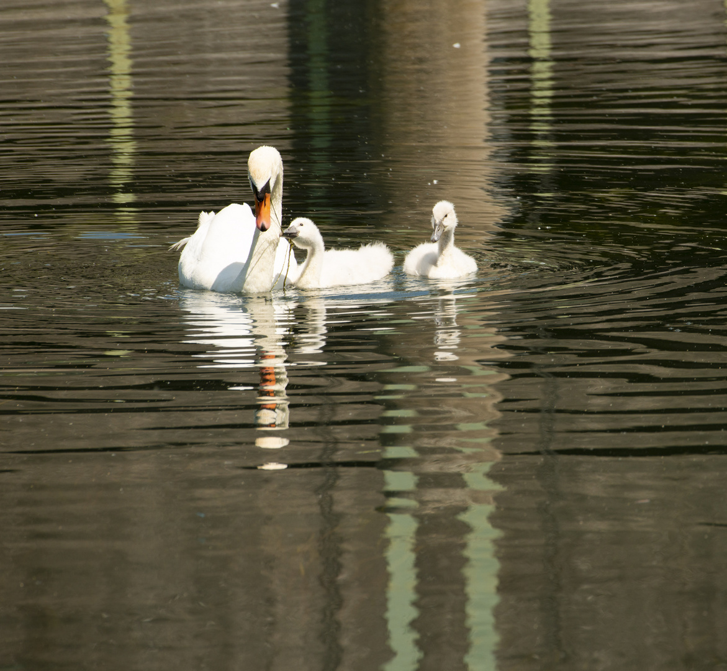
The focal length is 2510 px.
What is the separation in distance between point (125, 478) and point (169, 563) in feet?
5.46

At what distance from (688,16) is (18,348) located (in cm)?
6450

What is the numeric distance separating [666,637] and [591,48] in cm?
5301

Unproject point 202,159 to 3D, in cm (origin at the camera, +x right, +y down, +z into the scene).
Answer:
(-212, -231, 3303)

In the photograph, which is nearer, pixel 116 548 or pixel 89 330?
pixel 116 548

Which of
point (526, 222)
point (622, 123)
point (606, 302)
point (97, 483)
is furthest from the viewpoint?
point (622, 123)

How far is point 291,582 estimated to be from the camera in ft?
29.7

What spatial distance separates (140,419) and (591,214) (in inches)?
482

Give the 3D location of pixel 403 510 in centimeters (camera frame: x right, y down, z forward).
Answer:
(16, 71, 1020)

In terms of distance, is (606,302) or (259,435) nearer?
(259,435)

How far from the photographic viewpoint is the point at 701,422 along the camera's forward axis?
11.9 metres

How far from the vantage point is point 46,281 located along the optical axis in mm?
19781

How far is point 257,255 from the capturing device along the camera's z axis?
1920 centimetres

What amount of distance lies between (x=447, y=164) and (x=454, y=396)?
18.0 metres

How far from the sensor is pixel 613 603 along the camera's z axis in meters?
8.63

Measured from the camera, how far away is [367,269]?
20031mm

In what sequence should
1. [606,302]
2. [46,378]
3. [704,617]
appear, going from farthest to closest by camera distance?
[606,302] > [46,378] > [704,617]

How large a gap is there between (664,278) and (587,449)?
286 inches

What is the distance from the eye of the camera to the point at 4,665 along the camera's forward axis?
8.05 m

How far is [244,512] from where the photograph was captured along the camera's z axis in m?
10.2

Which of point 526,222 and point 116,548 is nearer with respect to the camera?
point 116,548

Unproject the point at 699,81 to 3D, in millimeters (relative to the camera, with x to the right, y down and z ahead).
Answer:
(6185, -4682, 46187)

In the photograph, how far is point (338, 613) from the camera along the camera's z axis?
8.59 metres
